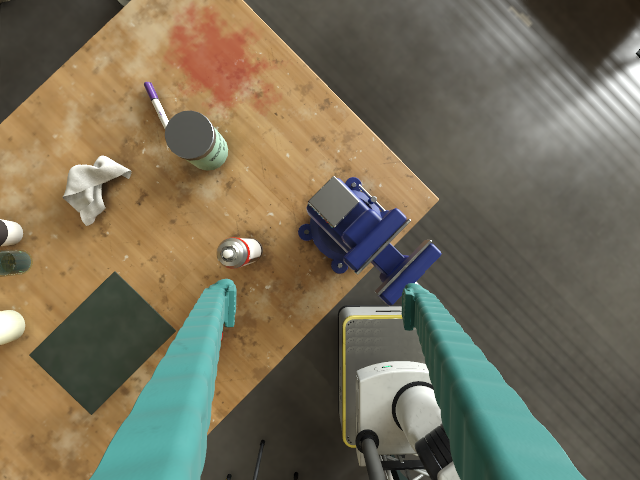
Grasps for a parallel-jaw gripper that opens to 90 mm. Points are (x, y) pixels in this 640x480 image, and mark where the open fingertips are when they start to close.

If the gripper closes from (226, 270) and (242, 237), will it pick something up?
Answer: Yes

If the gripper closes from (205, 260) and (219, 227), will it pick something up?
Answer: No

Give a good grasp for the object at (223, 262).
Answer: [[221, 269], [243, 238]]

